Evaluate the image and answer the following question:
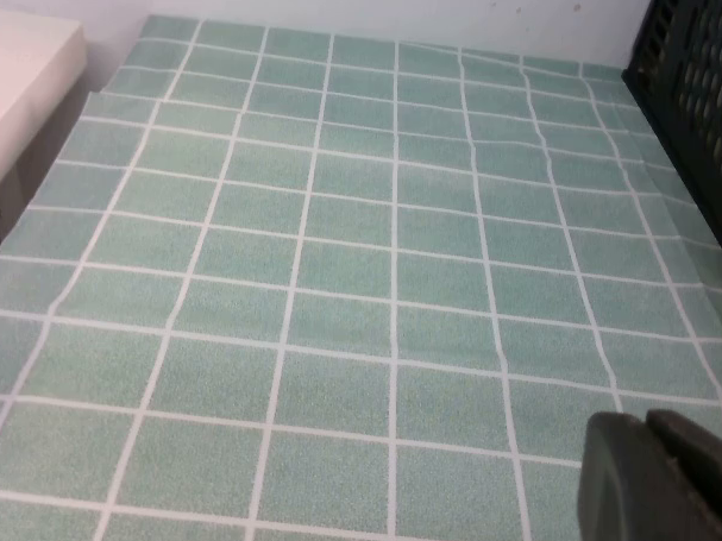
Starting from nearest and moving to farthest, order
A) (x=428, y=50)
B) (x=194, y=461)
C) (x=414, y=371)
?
1. (x=194, y=461)
2. (x=414, y=371)
3. (x=428, y=50)

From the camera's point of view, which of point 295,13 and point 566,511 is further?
point 295,13

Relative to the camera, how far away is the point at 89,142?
440 millimetres

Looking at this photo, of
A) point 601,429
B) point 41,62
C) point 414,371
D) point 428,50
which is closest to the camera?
point 601,429

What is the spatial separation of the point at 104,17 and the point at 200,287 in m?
0.354

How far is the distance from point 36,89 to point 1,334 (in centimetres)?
24.2

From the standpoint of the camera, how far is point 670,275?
40.8 centimetres

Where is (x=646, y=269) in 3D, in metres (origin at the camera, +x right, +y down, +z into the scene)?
(0.161, -0.001, 0.410)

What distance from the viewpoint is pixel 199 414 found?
0.295 meters

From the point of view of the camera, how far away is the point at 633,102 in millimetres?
571

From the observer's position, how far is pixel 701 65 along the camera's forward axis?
1.605 feet

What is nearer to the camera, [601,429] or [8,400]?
[601,429]

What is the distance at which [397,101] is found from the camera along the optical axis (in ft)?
1.738

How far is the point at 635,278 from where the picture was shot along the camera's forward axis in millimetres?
402

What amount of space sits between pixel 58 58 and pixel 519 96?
339mm

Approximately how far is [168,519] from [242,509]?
0.026 meters

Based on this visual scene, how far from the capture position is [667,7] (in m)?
0.545

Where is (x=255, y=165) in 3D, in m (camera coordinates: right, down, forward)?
(-0.064, -0.064, 0.443)

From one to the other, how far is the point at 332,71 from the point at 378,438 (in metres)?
0.339

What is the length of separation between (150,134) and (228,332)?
0.180 meters

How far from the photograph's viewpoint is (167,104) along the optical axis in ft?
1.594

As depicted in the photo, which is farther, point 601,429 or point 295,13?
point 295,13

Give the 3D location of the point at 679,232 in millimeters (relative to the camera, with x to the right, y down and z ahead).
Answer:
(194, -23, 442)
